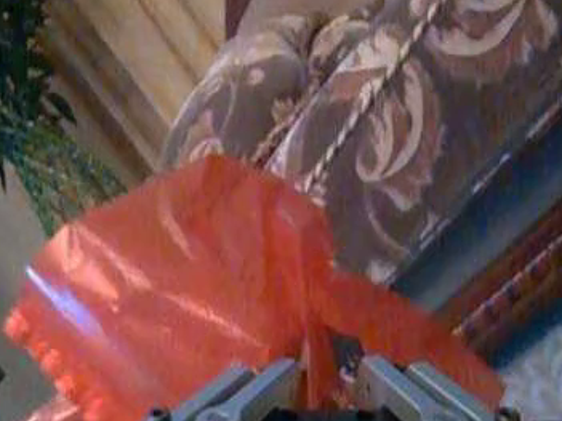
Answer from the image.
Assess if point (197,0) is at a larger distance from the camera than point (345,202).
yes

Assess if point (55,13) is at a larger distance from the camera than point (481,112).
yes

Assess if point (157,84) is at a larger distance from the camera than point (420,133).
yes

